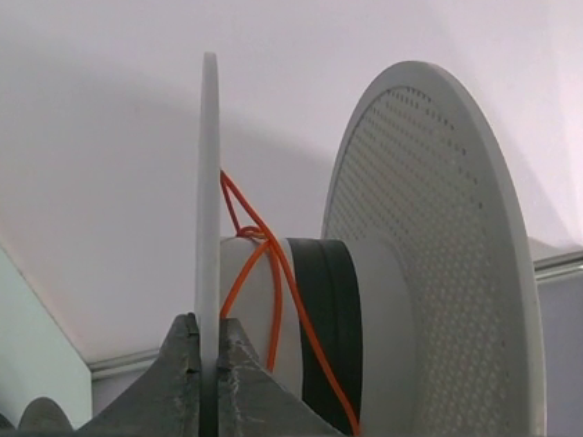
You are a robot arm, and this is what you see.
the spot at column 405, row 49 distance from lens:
722mm
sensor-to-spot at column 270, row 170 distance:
811mm
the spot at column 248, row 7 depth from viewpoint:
635mm
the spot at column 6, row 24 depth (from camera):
573mm
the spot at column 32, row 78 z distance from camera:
622mm
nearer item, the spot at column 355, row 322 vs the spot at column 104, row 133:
the spot at column 355, row 322
